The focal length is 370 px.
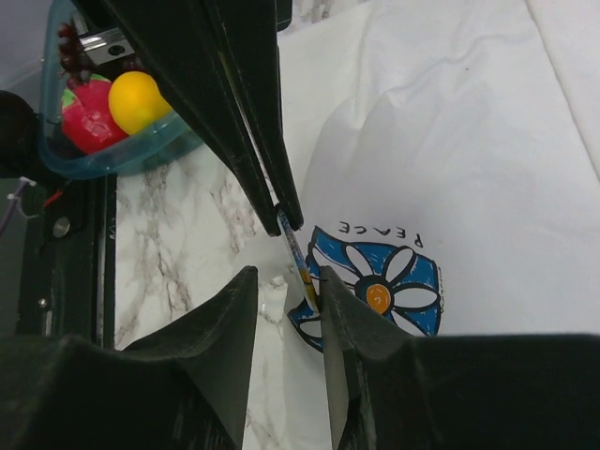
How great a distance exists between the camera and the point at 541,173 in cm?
31.0

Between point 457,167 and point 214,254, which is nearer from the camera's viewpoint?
point 457,167

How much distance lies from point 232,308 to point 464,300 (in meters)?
0.257

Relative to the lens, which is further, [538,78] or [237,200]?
[237,200]

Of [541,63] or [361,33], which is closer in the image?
[541,63]

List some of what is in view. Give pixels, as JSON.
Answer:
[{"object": "brooch", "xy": [296, 255]}]

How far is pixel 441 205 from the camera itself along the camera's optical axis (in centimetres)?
33.1

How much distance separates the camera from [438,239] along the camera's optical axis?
0.324 meters

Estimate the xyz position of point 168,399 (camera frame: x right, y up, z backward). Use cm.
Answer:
(-1.9, -2.5, -5.3)

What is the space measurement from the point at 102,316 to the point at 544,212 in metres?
0.472

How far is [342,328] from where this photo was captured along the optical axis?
0.085 metres

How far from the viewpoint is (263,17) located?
98mm

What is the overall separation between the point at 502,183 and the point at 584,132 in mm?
76

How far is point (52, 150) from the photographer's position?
0.434m

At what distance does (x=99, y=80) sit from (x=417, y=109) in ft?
1.212

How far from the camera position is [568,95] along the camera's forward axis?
31.8 centimetres

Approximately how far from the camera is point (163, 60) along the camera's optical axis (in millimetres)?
95

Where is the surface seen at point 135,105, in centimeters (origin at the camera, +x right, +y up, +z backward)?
(-17.4, 12.7, -38.0)
